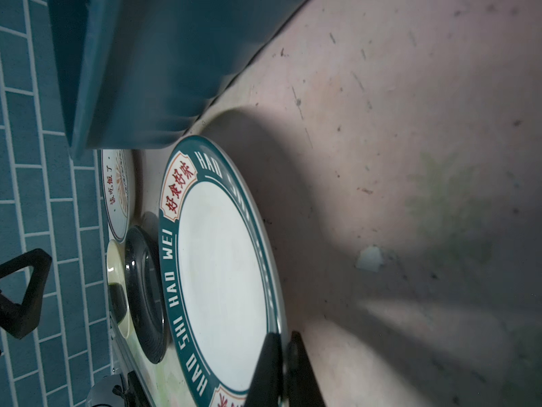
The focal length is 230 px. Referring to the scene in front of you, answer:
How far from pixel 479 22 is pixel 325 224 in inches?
3.04

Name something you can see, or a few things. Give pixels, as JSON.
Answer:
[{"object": "cream plate", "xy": [114, 260]}]

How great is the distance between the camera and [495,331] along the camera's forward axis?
0.207 feet

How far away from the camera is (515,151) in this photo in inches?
2.33

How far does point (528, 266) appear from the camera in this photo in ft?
0.19

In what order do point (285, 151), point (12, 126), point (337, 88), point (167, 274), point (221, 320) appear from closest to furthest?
point (337, 88) < point (285, 151) < point (221, 320) < point (167, 274) < point (12, 126)

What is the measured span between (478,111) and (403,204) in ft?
0.10

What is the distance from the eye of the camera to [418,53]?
75 millimetres

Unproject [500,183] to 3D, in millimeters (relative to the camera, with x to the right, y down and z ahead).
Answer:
(64, -5, 62)

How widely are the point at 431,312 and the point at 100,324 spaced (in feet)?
2.42

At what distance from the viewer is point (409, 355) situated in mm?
80

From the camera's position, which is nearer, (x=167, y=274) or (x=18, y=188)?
(x=167, y=274)

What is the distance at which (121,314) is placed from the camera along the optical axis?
1.354 ft

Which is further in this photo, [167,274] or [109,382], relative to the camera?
[109,382]

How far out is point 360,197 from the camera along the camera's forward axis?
3.59 inches

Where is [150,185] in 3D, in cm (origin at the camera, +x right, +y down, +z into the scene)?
(-14.6, -2.0, 28.6)

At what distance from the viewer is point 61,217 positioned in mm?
509
